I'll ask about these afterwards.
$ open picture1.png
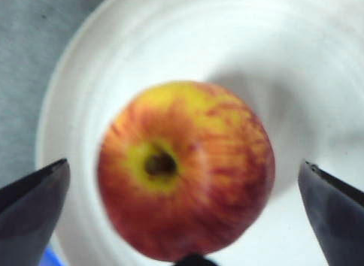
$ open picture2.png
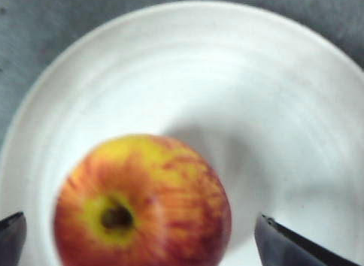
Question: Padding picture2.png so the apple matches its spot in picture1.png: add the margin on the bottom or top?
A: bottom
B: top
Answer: A

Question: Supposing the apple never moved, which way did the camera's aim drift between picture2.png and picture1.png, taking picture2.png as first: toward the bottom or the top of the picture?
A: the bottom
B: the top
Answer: A

